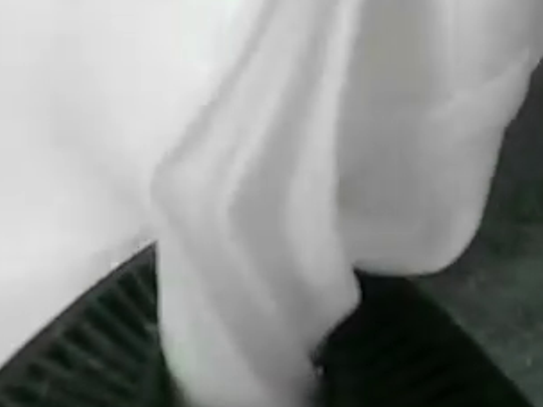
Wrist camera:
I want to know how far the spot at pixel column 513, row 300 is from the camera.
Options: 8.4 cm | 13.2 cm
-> 13.2 cm
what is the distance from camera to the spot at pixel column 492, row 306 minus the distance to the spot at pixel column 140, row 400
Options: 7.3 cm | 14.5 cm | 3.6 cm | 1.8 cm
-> 3.6 cm
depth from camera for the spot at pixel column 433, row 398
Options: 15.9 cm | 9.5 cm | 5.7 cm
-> 9.5 cm
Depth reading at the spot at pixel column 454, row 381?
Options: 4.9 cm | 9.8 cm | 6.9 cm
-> 9.8 cm
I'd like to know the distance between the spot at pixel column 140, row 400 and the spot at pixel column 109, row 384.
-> 0.4 cm
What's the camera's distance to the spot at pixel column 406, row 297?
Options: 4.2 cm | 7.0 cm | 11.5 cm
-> 11.5 cm
